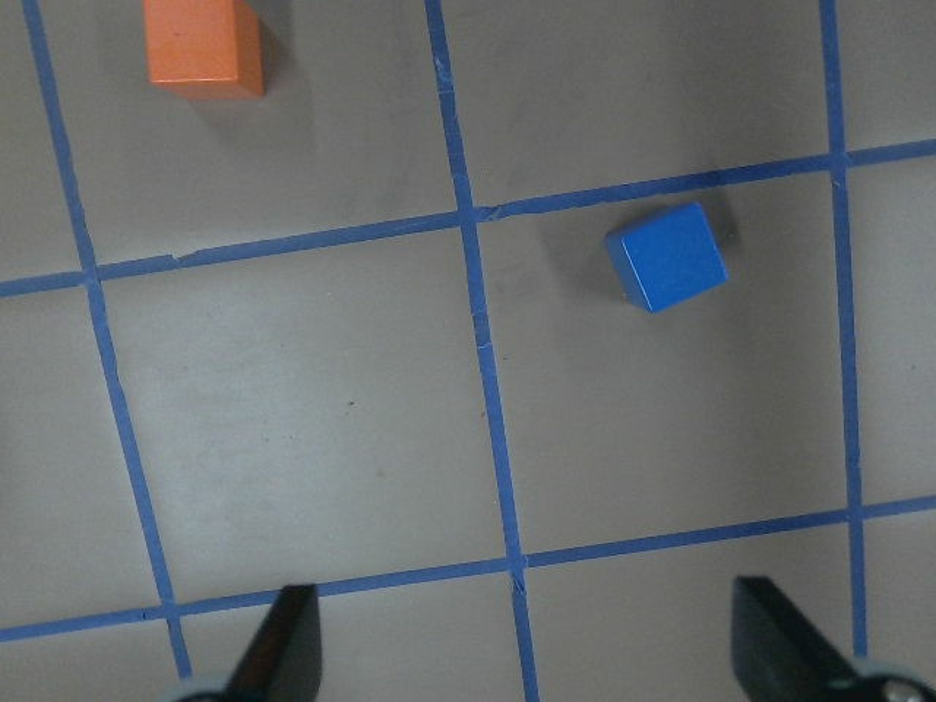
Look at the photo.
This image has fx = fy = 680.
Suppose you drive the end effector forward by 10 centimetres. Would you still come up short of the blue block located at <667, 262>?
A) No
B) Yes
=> B)
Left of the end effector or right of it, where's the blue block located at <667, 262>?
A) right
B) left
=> A)
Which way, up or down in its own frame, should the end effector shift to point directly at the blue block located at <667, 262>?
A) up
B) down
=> A)
